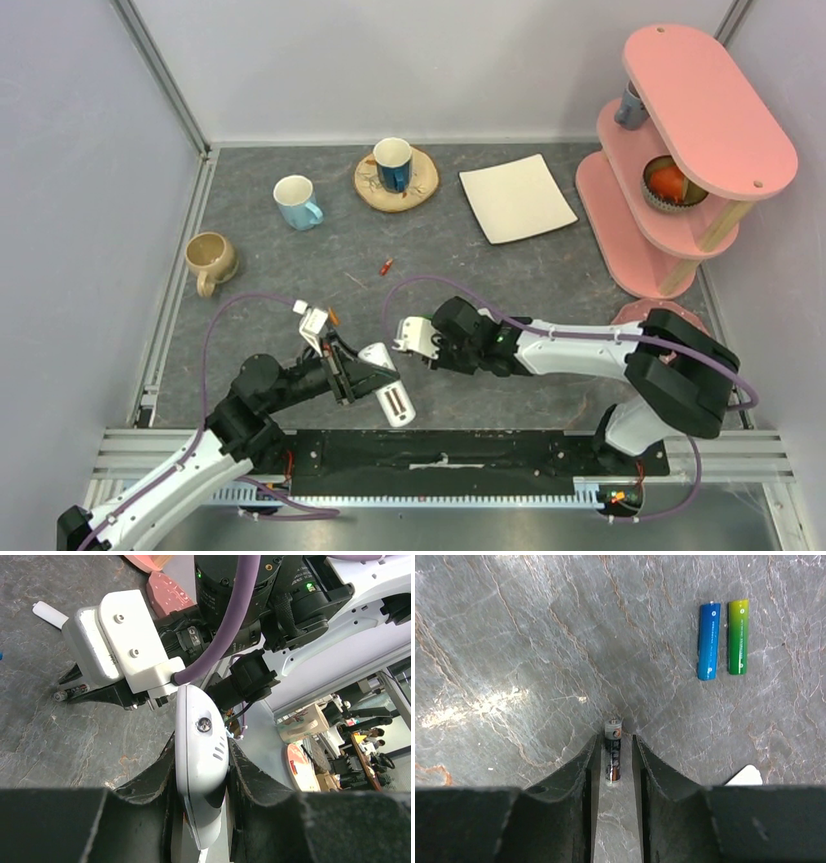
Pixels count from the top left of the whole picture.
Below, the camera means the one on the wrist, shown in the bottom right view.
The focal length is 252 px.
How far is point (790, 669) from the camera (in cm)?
17.1
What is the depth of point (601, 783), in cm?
16.5
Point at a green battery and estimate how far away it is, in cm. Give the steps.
Position in the image: (738, 636)
Opposite edges: (738, 599), (738, 674)
Apparent size = 674 - 599 = 75 px
Actual size ~ 4.2 cm
Distance from the camera = focal length * actual size / apparent size = 252 * 4.2 / 75 = 14.1 cm
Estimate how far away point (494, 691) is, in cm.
13.1
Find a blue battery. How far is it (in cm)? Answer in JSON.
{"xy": [708, 641], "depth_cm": 14.1}
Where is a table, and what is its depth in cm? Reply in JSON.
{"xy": [511, 651], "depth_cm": 12.7}
